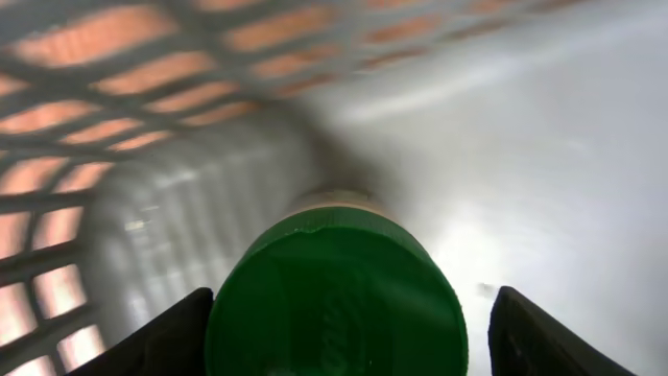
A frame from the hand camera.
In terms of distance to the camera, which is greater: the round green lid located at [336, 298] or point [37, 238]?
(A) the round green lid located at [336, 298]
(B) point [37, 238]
B

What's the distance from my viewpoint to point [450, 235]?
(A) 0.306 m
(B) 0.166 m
B

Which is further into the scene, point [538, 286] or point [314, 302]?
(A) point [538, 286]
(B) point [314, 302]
A

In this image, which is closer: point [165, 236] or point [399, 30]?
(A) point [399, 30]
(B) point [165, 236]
A

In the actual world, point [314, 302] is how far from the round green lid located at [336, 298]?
0.005 m

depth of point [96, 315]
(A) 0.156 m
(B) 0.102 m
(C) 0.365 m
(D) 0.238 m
A

